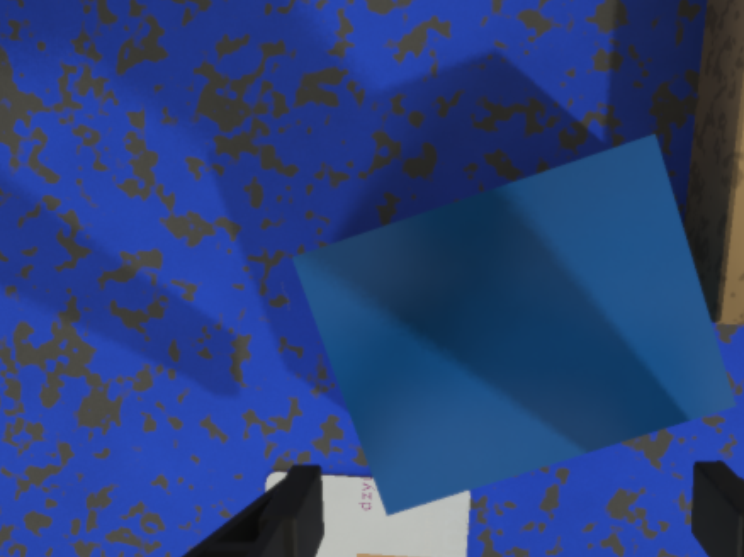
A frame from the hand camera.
Along the approach axis only, how far from the fingertips to pixel (x=87, y=421)?
=> Around 3.2 centimeters.
From the wrist camera, does pixel (x=87, y=421) show up left or right of the gripper?
=> Left.
Please report the distance between the fingertips and the block at pixel (x=518, y=326).
=> Around 3.7 centimeters.
State the up/down offset of pixel (x=87, y=421) from the gripper's pointing line in the tool frame.
=> Up: 0.4 centimeters.
